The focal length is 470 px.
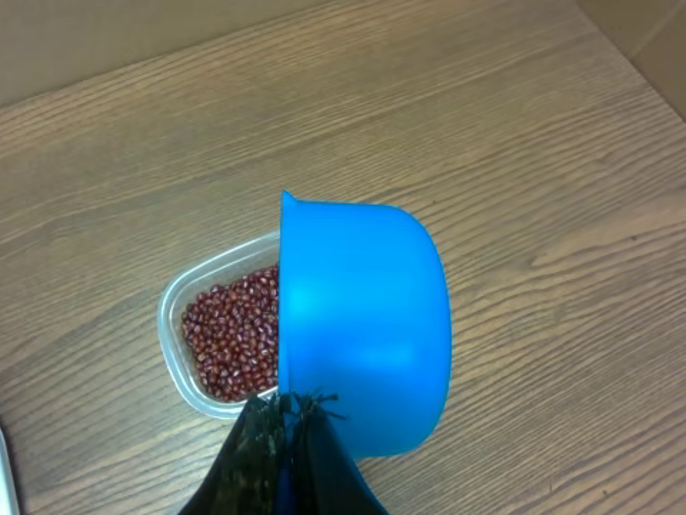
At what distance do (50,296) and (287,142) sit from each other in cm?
26.8

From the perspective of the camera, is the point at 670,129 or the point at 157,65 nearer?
the point at 157,65

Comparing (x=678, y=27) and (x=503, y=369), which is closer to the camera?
(x=503, y=369)

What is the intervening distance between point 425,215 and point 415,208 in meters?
0.01

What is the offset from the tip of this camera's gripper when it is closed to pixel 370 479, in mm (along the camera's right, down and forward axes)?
(31, 141, 275)

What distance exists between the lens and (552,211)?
0.48m

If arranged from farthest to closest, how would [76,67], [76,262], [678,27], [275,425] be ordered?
[678,27], [76,67], [76,262], [275,425]

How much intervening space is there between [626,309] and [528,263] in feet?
0.31

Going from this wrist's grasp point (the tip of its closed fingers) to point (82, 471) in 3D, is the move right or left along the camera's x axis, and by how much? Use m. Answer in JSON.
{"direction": "left", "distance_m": 0.194}

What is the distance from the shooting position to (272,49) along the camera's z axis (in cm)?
51.6

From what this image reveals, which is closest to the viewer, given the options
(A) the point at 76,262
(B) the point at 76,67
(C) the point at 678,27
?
(A) the point at 76,262

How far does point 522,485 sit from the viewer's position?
0.38 m

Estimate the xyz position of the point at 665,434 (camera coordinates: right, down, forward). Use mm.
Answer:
(267, 147, 414)

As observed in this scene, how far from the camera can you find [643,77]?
1.840ft

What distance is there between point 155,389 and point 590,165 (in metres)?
0.48

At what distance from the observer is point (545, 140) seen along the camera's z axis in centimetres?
51.2

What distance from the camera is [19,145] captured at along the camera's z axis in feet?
1.43

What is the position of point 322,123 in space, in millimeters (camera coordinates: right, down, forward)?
(-23, -141, 487)

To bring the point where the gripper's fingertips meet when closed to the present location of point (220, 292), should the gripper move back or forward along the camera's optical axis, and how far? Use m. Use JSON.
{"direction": "forward", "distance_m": 0.271}

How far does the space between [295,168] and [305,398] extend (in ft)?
1.28

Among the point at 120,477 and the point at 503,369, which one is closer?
the point at 120,477

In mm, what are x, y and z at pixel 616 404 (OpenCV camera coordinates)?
(231, 125, 418)

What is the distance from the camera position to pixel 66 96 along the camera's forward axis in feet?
1.52

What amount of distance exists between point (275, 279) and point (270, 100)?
8.62 inches

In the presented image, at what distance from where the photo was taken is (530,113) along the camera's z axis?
0.52 m

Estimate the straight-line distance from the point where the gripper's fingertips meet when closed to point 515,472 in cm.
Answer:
35.4

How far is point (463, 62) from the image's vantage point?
1.772ft
